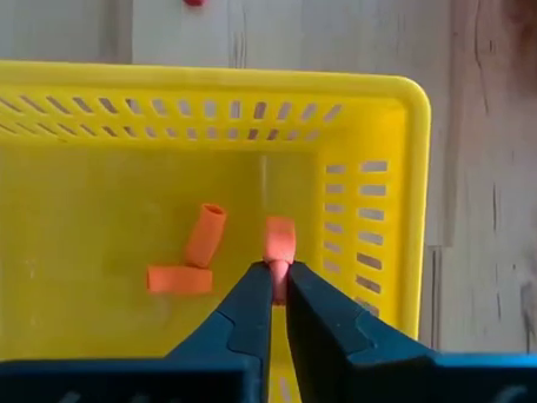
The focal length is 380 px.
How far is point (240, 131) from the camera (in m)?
0.128
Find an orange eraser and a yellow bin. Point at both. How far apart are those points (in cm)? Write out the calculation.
Orange eraser: at (205, 239), depth ~ 14.3 cm
Yellow bin: at (45, 166), depth ~ 14.3 cm
Difference in the image plane ~ 6.7 cm
Depth difference = 14.3 - 14.3 = 0.0 cm
Total distance = sqrt(difference in the image plane**2 + depth difference**2) = sqrt(6.7**2 + 0.0**2) = 6.7 cm
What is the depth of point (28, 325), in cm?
14.7
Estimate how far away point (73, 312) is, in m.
0.148
